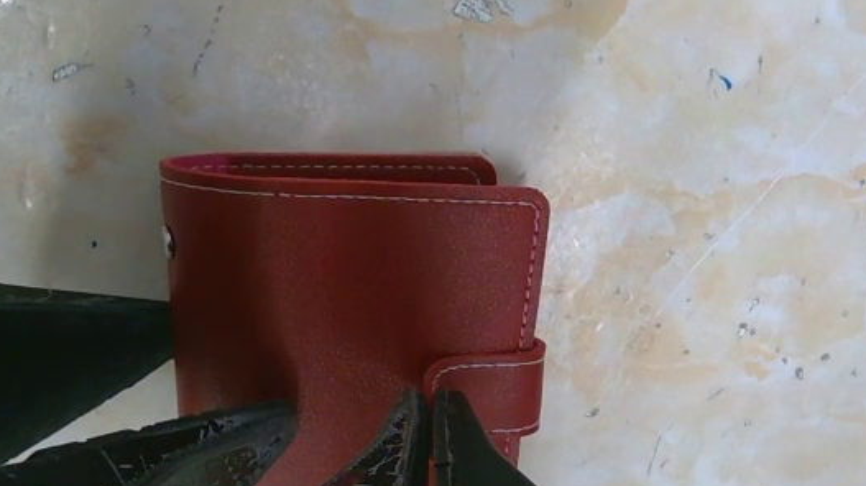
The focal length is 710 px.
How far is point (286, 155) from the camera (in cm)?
15.3
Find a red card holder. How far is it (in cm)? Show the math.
Pixel: (355, 258)
Opposite edges: (177, 347), (534, 320)
Apparent size = sqrt((534 - 177)^2 + (347 - 320)^2) = 358 px
Real size ≈ 7.7 cm
Depth = focal length * real size / apparent size = 710 * 7.7 / 358 = 15.3 cm
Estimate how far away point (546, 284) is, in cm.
17.0
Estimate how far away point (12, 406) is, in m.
0.132
